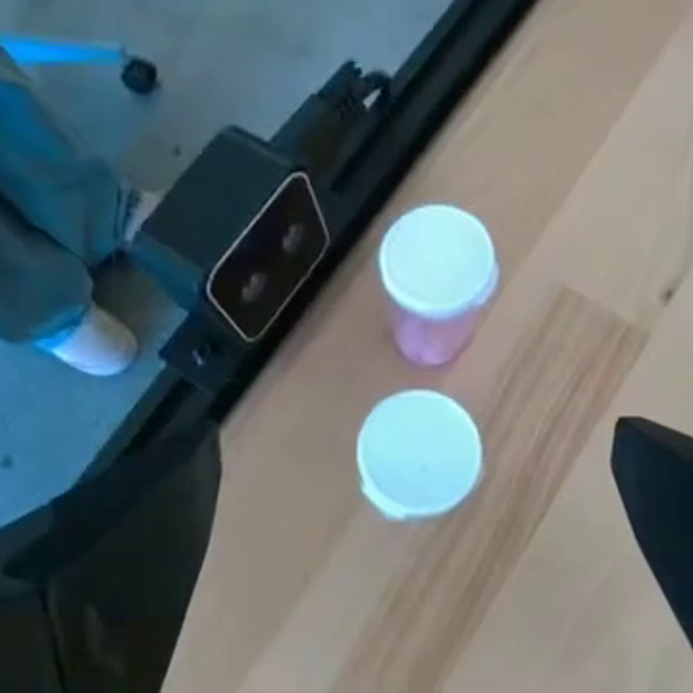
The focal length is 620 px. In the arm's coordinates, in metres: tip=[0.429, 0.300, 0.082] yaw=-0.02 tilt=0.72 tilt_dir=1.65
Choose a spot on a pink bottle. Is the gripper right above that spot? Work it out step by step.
Pink bottle: pixel (434, 283)
Going straight down, the gripper lands at: (430, 466)
Gap right in the image ≈ 0.002 m
Gap up in the image ≈ 0.042 m
Image right, in the arm's axes = (cos(yaw), sin(yaw)) = (cos(-0.02), sin(-0.02)) = (1.000, -0.020)
Image up, in the arm's axes = (-sin(yaw), cos(yaw)) = (0.020, 1.000)
Move = gap right × image right + gap up × image up = 0.002 × (1.000, -0.020) + 0.042 × (0.020, 1.000) = (0.003, 0.042) m
Target = tip + move = (0.429, 0.300) + (0.003, 0.042) = (0.432, 0.342) m
Length of the move = √(0.003² + 0.042²) = 0.042 m
Lined up (within 0.02 m)? 0.042 ≥ 0.02, so no
